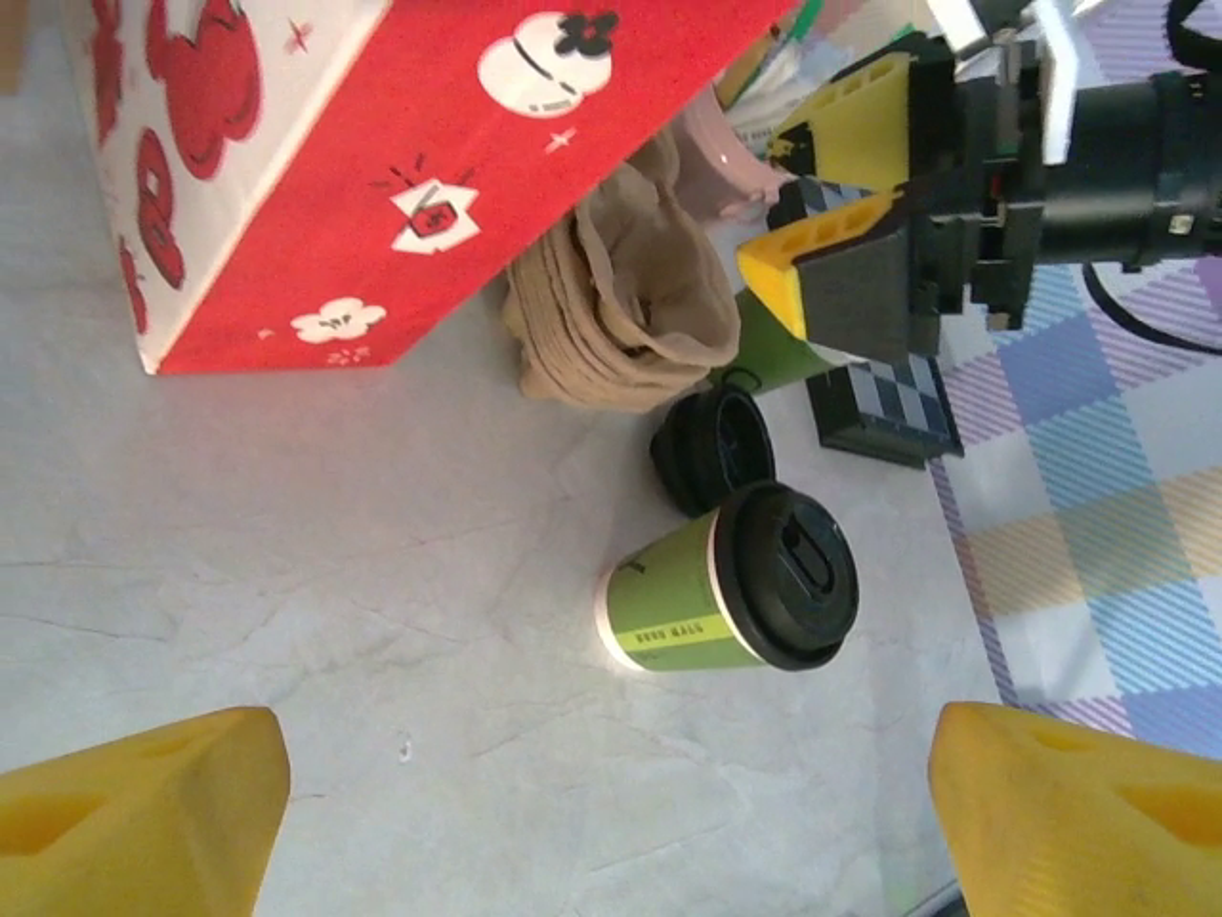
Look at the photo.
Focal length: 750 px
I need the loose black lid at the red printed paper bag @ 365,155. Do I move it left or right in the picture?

left

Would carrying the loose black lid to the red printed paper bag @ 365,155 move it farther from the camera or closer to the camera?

closer

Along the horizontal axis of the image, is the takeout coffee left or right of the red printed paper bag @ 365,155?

right

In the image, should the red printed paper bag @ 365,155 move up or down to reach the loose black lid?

down

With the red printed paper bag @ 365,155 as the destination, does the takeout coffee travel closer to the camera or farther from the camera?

closer

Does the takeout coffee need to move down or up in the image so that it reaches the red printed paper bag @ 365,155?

up

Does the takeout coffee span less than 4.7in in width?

yes

